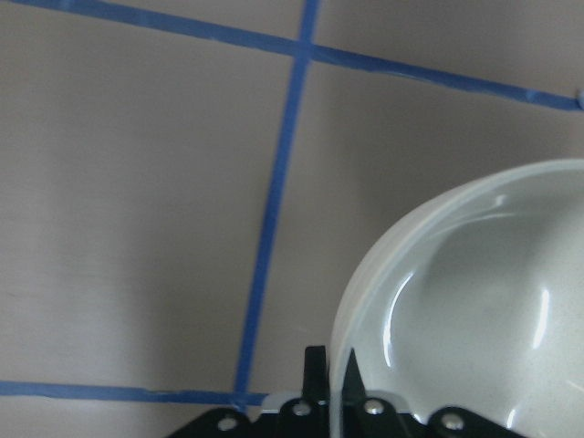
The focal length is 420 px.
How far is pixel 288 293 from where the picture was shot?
0.936 ft

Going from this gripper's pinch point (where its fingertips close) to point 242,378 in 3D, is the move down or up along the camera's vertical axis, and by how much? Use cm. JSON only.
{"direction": "down", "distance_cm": 5.0}

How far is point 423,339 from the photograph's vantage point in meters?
0.21

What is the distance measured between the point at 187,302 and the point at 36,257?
9.4 centimetres

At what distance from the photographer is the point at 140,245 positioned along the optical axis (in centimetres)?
26.4

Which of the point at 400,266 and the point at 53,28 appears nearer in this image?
the point at 400,266

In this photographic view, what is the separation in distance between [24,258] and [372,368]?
21.2cm

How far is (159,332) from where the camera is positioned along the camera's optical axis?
27.4cm

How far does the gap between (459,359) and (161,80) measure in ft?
0.74

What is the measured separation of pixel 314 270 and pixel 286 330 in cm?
4.6

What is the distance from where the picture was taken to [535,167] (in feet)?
0.59

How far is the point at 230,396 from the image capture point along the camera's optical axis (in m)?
0.29

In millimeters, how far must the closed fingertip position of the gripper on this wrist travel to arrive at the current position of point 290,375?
145

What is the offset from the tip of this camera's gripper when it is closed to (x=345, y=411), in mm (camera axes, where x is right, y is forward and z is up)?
(2, -43, 4)

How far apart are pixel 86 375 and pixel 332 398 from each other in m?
0.21

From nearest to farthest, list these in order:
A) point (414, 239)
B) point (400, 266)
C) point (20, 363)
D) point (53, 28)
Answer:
point (414, 239) → point (400, 266) → point (53, 28) → point (20, 363)

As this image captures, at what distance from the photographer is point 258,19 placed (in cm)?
25.4

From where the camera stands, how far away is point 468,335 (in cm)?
21.5

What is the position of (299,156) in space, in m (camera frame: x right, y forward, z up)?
(0.003, 0.272, 0.041)

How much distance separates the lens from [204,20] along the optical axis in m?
0.25

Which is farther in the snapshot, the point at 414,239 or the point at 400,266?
the point at 400,266

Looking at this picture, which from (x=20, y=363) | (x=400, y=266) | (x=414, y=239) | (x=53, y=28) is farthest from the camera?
(x=20, y=363)

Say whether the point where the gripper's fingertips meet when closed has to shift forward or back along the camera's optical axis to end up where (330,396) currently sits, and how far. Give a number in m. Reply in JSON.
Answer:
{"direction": "back", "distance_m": 0.032}

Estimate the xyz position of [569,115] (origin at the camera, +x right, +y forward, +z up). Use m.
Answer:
(0.195, 0.299, 0.075)

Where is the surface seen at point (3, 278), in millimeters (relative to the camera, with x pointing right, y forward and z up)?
(-175, 253, -35)

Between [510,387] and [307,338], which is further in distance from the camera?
[307,338]

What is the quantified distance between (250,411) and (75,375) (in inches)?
4.61
